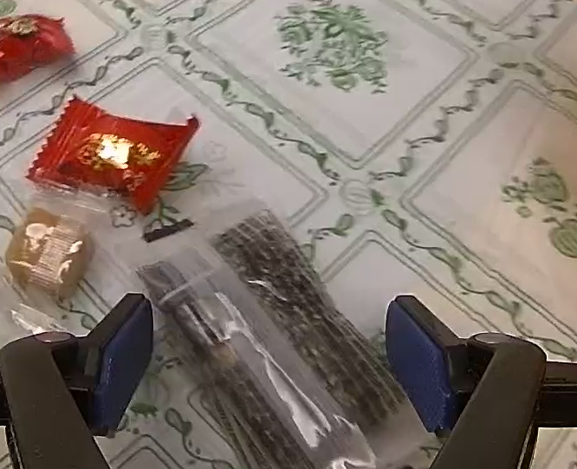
(1) Where along the depth axis is the brown cube sweet seen at (49, 252), counting from the camera, in m? Digits only.
Solution: 0.170
(2) What depth does the camera see the surface at (507, 394) at, in m? Digits only.
Solution: 0.081
(3) Which one's further back, the surface at (35, 234) or the surface at (257, 130)?
Solution: surface at (257, 130)
(4) The surface at (178, 314) — depth, in m? Digits only.
Solution: 0.154
(5) How far is the brown cube sweet seen at (49, 252) located from the surface at (55, 355), in m? Digits only.
Solution: 0.085
(6) Tell me which of the surface at (478, 247) and the surface at (55, 355) sits nearer to the lens.
Solution: surface at (55, 355)
(7) Distance of the surface at (178, 314) relative to the surface at (507, 394), in m? Digits only.
Solution: 0.092
(8) Guess how far the surface at (225, 225) is from the lens. [m] Digits only.
Solution: 0.175
